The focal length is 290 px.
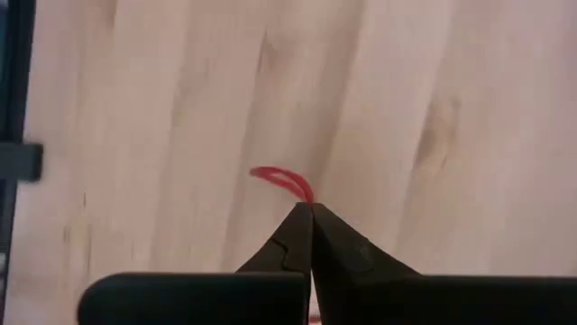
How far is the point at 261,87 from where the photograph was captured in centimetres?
16.0

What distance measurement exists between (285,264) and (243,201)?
10.8 centimetres

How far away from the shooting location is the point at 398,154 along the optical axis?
0.492 feet

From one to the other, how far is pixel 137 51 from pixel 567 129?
0.228 m

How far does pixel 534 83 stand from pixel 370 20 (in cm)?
8.3

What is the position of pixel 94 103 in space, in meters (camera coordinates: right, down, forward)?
(-0.118, -0.038, 0.179)

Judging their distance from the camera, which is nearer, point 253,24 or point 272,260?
point 272,260

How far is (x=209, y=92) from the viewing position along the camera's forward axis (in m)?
0.165

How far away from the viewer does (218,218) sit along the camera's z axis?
17.0 cm

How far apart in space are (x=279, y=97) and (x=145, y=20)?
9.2 cm

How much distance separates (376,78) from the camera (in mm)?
149

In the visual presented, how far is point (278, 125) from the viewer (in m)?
0.160

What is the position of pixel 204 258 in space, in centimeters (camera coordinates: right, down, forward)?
(-4.9, 5.6, 17.4)

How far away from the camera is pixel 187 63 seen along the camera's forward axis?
166mm

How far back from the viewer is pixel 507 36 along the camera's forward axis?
0.451 ft

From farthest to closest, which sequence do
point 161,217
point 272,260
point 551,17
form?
point 161,217 > point 551,17 > point 272,260

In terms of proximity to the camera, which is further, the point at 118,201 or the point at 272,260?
the point at 118,201
